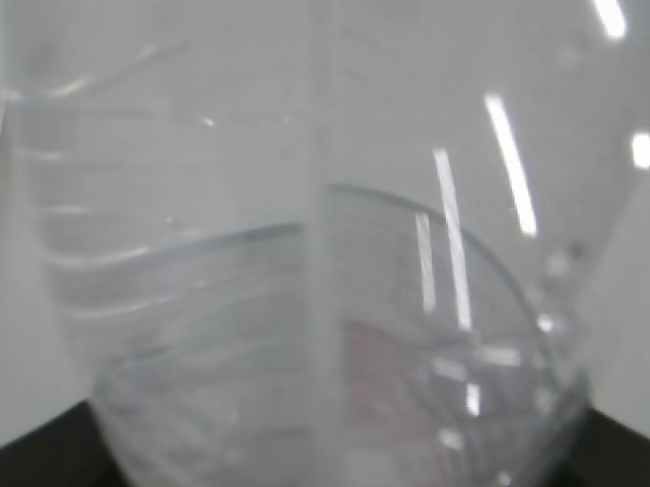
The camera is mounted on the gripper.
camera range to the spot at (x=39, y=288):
426 millimeters
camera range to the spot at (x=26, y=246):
437 millimeters
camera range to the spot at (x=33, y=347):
416 millimeters
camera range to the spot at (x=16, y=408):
405 millimeters
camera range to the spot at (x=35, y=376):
410 millimeters
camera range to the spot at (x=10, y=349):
416 millimeters
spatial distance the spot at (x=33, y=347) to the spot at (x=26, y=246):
88 millimeters
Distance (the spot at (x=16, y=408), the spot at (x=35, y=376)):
27 millimeters
